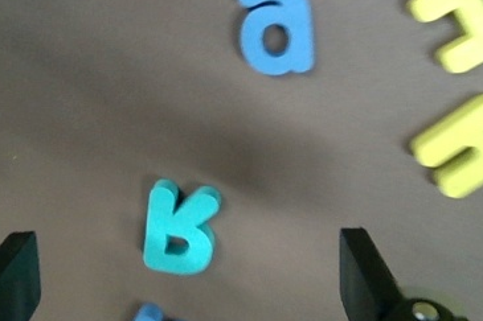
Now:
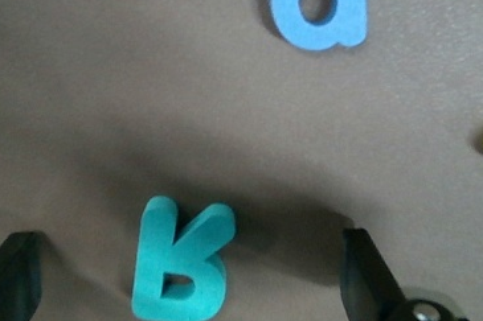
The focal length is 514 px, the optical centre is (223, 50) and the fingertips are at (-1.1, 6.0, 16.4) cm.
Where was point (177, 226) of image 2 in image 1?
[176, 201]
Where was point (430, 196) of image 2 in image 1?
[370, 185]
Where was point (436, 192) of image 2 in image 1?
[374, 182]
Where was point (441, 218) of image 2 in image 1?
[379, 203]
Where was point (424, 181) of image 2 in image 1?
[364, 174]
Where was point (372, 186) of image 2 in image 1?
[324, 176]
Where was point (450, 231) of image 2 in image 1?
[387, 213]
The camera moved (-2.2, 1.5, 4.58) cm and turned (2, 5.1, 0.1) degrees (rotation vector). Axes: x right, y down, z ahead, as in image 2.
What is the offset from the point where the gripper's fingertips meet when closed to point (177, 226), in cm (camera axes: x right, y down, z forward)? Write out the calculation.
Same point in image 1: (176, 201)
Lens distortion: small
Corrected for the turn = (176, 201) rotated by (-2, -5.1, -0.1) degrees = (129, 223)
Shift in x = 129 - 177 = -48 px
Pixels from centre = 129 - 223 = -94 px
Depth = (focal length * move right - pixels from centre * move ahead) / shift = (514 * (-2.2) - (-94) * 4.58) / (-48) = (-1130.8 - (-430.52)) / (-48) = -700.28 / (-48) = 14.6 cm
Right of the camera = (x - centre x) * depth / focal length = (177 - 223) * 14.6 / 514 = -1.3 cm
Down from the camera = (y - centre y) * depth / focal length = (226 - 50) * 14.6 / 514 = 5.0 cm
Offset = (right, down, depth) - fingertips = (-1.3, 5.0, 14.6) - (-1.1, 6.0, 16.4) = (-0.2, -1.0, -1.8) cm
Between the fingers? maybe
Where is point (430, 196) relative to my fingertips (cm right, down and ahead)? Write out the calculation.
Same point in image 1: (370, 185)
Lens distortion: small
Corrected for the turn = (370, 185) rotated by (-2, -5.1, -0.1) degrees = (323, 201)
Shift in x = 323 - 430 = -107 px
Pixels from centre = 323 - 223 = 100 px
Depth = (focal length * move right - pixels from centre * move ahead) / shift = (514 * (-2.2) - 100 * 4.58) / (-107) = (-1130.8 - 458) / (-107) = -1588.8 / (-107) = 14.8 cm
Right of the camera = (x - centre x) * depth / focal length = (430 - 223) * 14.8 / 514 = 6.0 cm
Down from the camera = (y - centre y) * depth / focal length = (196 - 50) * 14.8 / 514 = 4.2 cm
Offset = (right, down, depth) - fingertips = (6.0, 4.2, 14.8) - (-1.1, 6.0, 16.4) = (7.1, -1.8, -1.6) cm
Between the fingers? no
